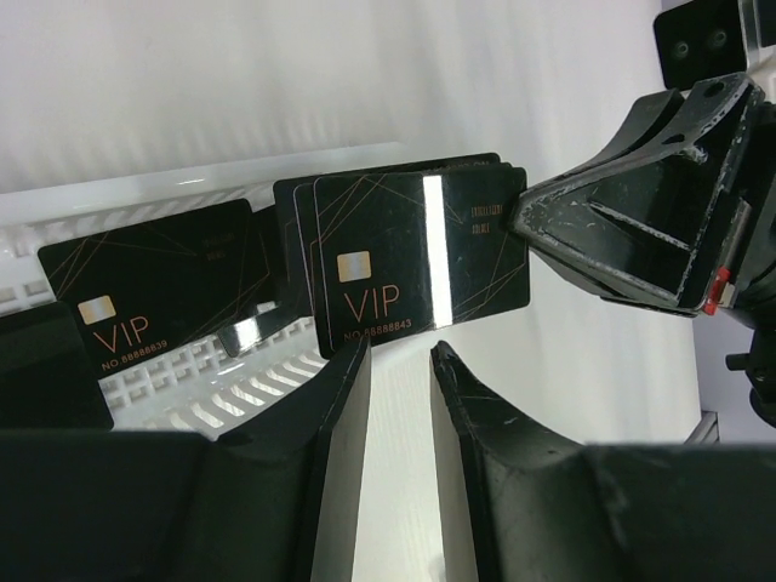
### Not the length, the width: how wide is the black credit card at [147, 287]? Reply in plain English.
About 0.052 metres, judging by the image.

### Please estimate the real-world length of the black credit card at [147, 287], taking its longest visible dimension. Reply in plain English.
My estimate is 0.084 metres.

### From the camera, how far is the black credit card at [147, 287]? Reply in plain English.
Roughly 0.193 metres.

